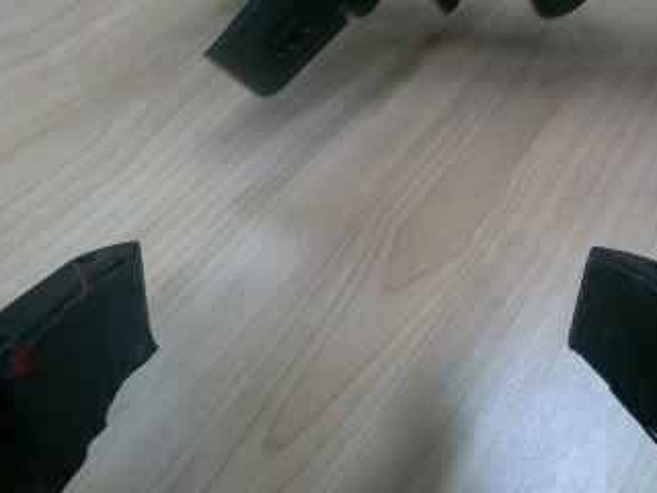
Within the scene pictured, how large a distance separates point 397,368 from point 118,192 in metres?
0.12

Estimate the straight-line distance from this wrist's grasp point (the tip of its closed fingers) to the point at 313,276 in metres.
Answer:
0.04

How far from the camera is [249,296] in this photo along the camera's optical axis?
5.65 inches

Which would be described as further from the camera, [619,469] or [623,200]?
[623,200]

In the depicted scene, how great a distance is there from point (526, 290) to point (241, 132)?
0.12 m

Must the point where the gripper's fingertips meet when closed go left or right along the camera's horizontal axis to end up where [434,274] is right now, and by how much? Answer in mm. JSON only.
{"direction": "right", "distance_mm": 28}

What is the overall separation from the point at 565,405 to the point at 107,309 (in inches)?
4.90

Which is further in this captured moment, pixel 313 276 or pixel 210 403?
pixel 313 276

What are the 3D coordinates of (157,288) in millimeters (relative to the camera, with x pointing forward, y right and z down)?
(144, -56, 14)

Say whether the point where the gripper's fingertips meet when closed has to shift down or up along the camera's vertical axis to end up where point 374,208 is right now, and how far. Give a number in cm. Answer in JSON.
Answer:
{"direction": "up", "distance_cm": 2.1}

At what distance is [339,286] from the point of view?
146mm

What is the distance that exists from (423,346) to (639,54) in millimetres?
184

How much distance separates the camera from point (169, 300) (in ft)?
0.47

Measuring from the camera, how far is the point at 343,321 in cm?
14.0

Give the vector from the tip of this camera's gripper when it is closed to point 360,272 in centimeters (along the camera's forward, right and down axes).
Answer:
(3.5, 0.4, 0.1)

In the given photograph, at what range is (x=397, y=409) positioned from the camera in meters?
0.13

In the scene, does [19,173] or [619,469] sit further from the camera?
[19,173]

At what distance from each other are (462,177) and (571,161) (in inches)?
1.79

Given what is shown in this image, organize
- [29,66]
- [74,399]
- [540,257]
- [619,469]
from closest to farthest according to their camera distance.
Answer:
[74,399], [619,469], [540,257], [29,66]

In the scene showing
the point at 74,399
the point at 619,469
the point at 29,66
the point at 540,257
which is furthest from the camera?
the point at 29,66

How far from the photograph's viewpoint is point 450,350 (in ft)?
0.45

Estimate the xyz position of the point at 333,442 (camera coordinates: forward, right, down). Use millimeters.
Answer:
(122, 1, 54)

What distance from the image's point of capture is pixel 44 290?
68 mm

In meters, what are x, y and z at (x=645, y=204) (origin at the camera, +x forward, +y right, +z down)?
(0.167, 0.118, -0.016)

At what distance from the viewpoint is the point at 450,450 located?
0.12 meters

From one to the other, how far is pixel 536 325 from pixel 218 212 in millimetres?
113

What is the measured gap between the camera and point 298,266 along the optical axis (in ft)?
0.49
